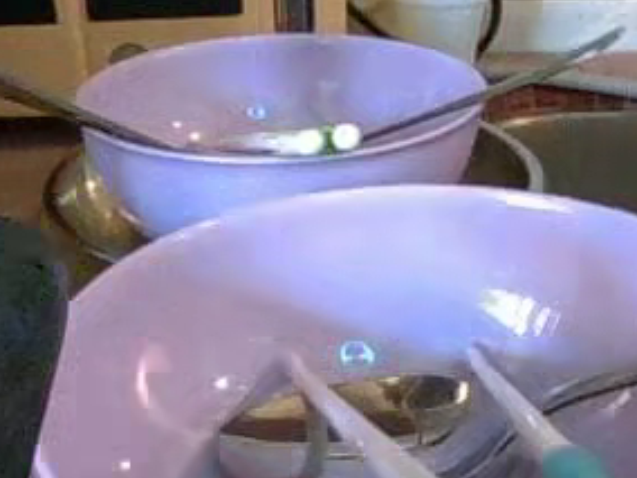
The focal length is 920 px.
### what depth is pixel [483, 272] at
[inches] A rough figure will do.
9 in

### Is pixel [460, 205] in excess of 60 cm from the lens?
no

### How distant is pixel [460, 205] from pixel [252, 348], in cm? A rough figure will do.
7 cm

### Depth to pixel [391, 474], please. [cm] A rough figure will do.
15 cm

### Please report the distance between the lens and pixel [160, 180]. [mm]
274 mm

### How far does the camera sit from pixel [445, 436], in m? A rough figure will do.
0.20 m

